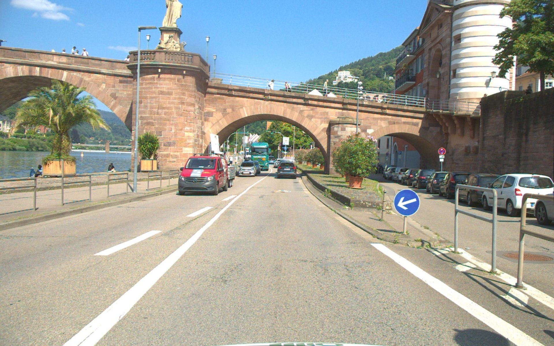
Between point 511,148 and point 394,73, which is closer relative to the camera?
point 511,148

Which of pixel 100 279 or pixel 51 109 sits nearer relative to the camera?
pixel 100 279

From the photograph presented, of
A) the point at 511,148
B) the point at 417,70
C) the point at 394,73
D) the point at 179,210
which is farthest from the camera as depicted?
the point at 394,73

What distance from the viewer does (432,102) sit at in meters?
48.0

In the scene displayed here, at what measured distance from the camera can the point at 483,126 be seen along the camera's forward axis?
2841 cm

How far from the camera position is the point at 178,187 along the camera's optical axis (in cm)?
2626

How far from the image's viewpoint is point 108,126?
91.4 feet

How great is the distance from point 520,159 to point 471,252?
1668cm

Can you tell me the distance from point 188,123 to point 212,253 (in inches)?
1238

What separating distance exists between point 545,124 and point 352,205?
10970mm

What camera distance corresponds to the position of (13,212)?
12999mm

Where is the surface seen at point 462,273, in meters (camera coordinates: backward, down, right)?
(-6.94, 1.47, 2.70)

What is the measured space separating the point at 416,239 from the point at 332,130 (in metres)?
32.4

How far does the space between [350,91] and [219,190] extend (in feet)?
75.0

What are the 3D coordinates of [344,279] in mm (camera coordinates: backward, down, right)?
(-6512, 1453, 873)

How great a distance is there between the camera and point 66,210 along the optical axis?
1405 cm

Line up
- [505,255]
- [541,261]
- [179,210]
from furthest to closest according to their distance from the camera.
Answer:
[179,210], [505,255], [541,261]

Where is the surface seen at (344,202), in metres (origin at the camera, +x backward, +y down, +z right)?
(-17.47, 1.17, 2.36)

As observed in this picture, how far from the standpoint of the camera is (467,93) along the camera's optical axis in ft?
130

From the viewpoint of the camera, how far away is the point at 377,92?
139 ft

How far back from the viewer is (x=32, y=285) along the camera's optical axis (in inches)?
235

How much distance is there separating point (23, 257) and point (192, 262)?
2.88 metres
